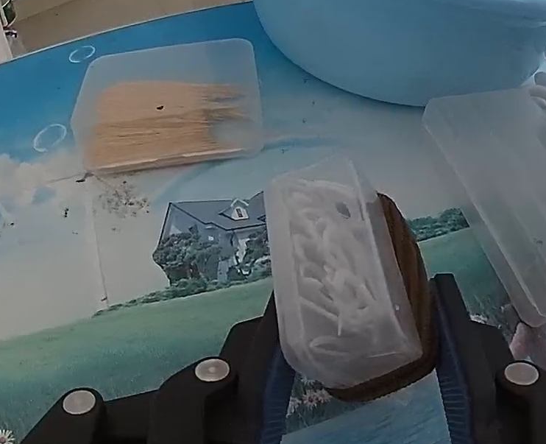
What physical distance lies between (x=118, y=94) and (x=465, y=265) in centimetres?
17.1

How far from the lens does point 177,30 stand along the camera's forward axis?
11.09 inches

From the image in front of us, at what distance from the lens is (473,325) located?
0.298ft

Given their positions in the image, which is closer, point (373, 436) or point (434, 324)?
point (434, 324)

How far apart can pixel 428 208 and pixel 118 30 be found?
0.241 metres

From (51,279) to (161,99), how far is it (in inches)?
3.63

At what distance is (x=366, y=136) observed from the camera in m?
0.219

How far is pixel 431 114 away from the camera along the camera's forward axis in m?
0.186

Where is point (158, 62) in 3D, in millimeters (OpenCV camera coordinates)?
(-59, -76, 209)

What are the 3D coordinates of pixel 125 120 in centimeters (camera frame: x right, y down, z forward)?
(-6.7, -4.3, 19.0)

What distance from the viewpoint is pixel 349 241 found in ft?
0.336

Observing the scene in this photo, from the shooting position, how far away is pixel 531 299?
144mm

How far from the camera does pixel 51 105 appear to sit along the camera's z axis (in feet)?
0.797

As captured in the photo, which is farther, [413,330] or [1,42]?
[1,42]

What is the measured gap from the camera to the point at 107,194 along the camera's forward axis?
0.202 m

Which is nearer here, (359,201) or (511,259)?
(359,201)

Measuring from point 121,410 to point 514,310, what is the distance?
0.148 meters

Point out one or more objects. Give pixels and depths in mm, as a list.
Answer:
- table (15,265): 181 mm
